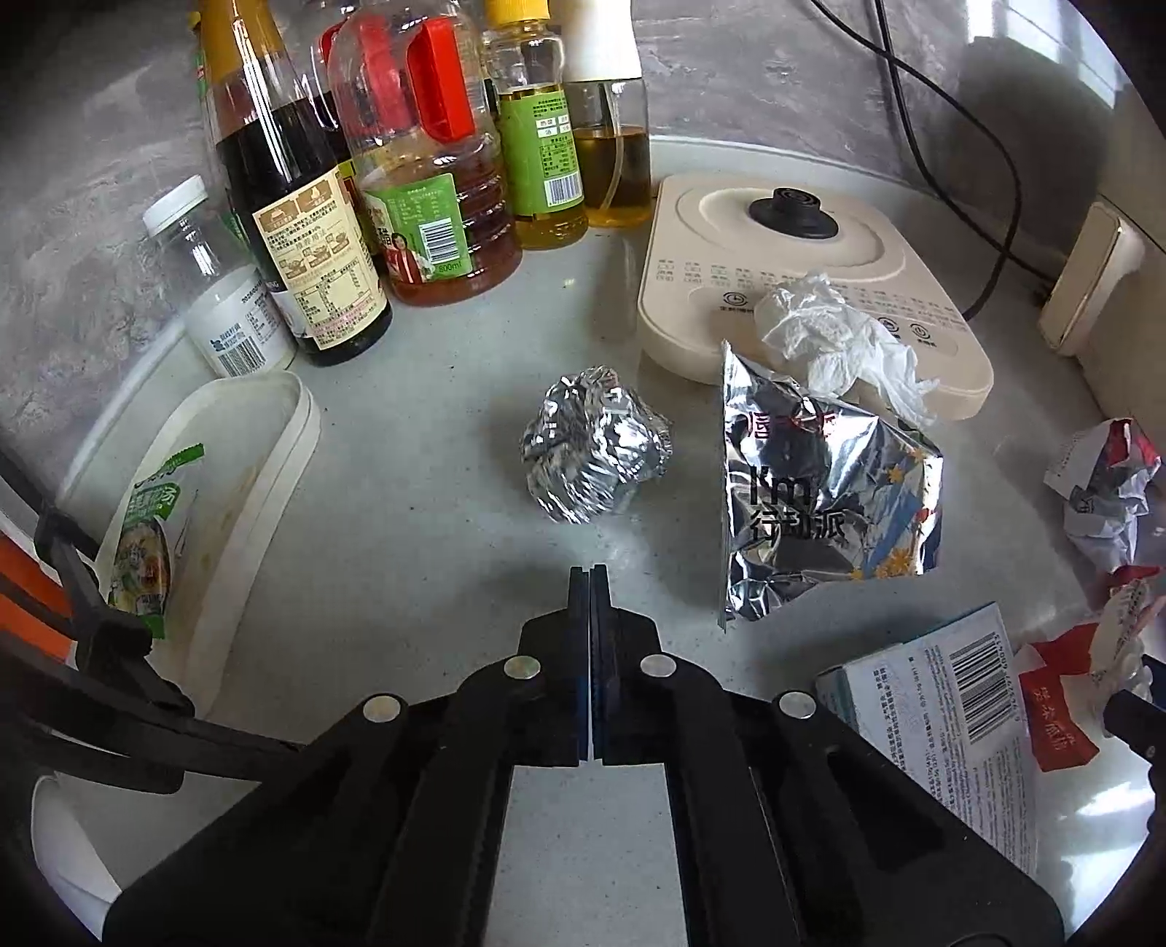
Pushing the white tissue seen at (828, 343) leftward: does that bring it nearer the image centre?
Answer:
yes
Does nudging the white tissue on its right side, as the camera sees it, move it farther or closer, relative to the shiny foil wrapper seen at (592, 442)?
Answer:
closer
